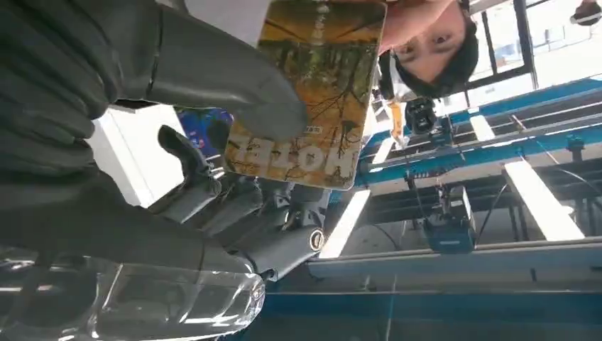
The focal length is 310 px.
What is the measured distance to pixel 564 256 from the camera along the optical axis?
1817mm

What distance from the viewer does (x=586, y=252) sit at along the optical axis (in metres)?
1.76

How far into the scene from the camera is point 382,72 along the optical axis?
1.87 m

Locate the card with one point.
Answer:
(313,92)

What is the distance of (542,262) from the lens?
1877 mm

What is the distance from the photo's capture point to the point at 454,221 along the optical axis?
1.95 m
